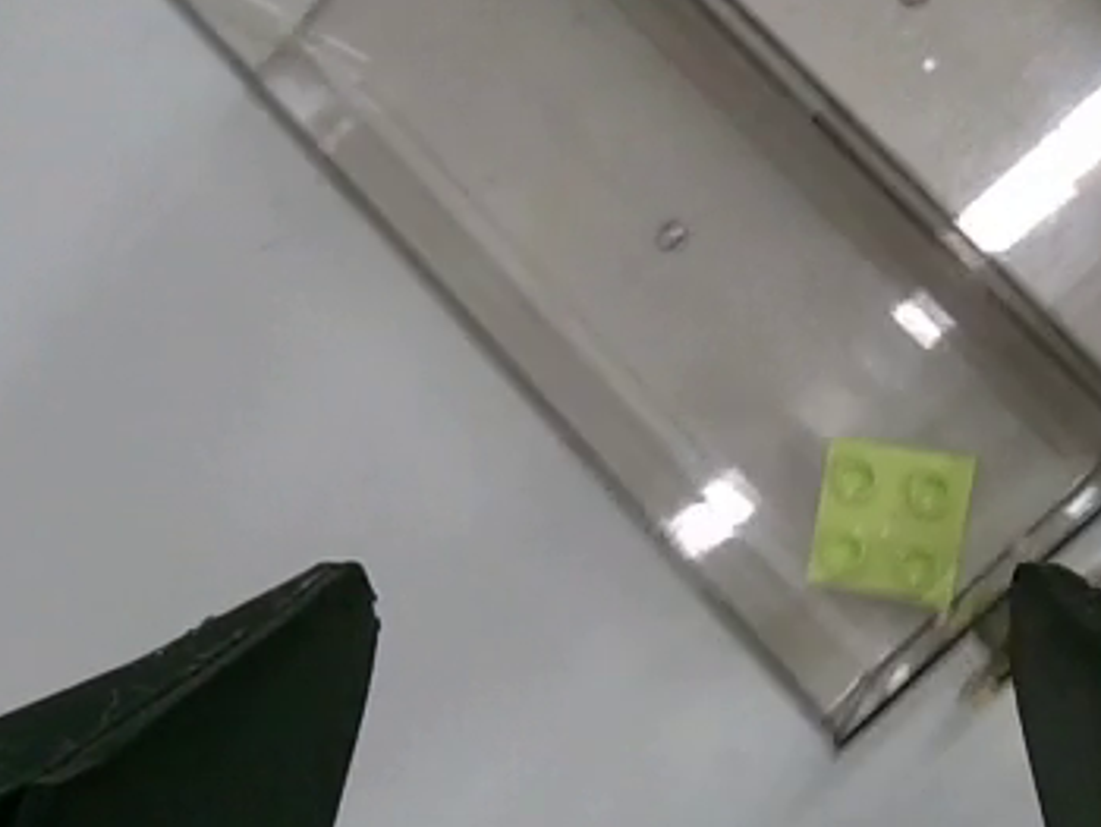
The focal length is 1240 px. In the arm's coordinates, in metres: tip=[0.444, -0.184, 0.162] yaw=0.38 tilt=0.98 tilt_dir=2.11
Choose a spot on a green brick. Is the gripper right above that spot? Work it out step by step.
Green brick: pixel (891, 501)
Spot straight below the gripper: (829, 567)
Gap right in the image: about 0.013 m
Gap up in the image: about 0.014 m
Image right, in the arm's axes = (cos(yaw), sin(yaw)) = (cos(0.38), sin(0.38)) = (0.929, 0.371)
Image up, in the arm's axes = (-sin(yaw), cos(yaw)) = (-0.371, 0.929)
Move = gap right * image right + gap up * image up = 0.013 * (0.929, 0.371) + 0.014 * (-0.371, 0.929) = (0.007, 0.018) m
New position = tip + move = (0.444, -0.184) + (0.007, 0.018) = (0.451, -0.166) m
Length of the move = sqrt(0.007^2 + 0.018^2) = 0.019 m
Lined up (within 0.02 m)? 0.019 < 0.02, so yes
